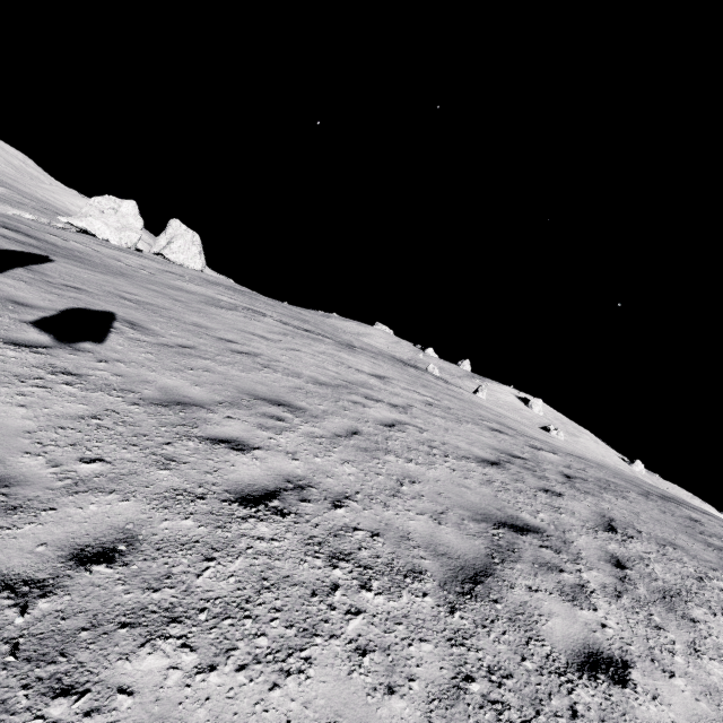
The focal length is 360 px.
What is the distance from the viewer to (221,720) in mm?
1771

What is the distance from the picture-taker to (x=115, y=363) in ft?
17.9

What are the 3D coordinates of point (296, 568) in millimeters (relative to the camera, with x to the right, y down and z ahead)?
(-515, 1644, 2867)

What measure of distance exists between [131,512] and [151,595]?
0.80m

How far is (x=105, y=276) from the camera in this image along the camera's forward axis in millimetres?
12289

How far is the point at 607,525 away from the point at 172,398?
7.21 meters

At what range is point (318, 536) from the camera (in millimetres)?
3342

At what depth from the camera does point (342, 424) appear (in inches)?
255

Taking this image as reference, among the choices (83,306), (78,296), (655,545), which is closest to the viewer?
(655,545)

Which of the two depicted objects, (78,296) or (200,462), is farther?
(78,296)

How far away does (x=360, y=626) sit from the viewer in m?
2.57

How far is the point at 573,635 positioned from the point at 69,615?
3.87 meters

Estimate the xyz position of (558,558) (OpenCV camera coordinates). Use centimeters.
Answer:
(244, 244, 447)

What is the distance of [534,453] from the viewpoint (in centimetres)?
1002

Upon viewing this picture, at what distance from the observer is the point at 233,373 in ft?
23.2

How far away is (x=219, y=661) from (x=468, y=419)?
10.0 m

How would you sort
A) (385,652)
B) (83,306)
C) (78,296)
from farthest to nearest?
1. (78,296)
2. (83,306)
3. (385,652)

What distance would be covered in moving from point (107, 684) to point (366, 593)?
1.73 m

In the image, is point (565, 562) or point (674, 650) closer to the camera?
point (674, 650)

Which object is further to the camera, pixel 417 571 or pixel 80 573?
pixel 417 571

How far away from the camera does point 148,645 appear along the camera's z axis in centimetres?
196

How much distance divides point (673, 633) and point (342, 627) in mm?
3773

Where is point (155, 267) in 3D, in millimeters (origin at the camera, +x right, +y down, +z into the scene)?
(-11344, -5190, 19891)
